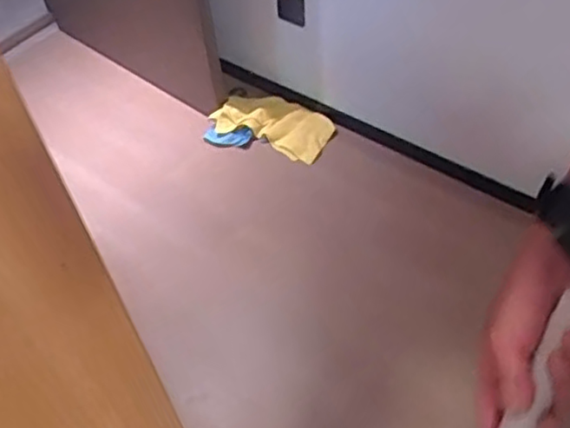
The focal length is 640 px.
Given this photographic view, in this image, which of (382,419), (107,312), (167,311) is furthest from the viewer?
(167,311)

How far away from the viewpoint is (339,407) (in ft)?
4.667

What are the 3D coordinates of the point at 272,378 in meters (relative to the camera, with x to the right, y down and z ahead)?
(-0.028, 0.372, 1.475)

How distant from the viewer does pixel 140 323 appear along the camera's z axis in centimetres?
153.1

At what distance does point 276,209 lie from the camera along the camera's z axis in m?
1.775

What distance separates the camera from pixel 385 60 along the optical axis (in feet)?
5.996

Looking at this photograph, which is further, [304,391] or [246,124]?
[246,124]

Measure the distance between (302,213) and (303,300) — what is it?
0.266 meters

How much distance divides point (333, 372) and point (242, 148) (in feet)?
2.520

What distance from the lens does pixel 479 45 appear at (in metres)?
1.885

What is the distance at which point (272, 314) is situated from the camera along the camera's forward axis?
62.18 inches

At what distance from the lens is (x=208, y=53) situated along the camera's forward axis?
186.4 cm

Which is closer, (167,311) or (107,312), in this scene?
(107,312)

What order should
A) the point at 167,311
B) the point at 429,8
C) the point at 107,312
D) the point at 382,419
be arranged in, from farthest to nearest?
the point at 429,8
the point at 167,311
the point at 382,419
the point at 107,312

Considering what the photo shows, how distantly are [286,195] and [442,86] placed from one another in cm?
58.4

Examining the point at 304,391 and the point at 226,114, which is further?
the point at 226,114

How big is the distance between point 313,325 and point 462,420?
1.295 ft

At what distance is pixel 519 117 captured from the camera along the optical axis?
1987 millimetres

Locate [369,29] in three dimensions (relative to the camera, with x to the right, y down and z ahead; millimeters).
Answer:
(230, -506, 1748)

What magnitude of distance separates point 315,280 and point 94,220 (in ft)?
2.067

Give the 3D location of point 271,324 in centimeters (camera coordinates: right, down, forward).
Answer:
(-3.4, 26.5, 156.1)

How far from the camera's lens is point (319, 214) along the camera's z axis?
5.717 ft

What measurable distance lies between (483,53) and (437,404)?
41.43 inches
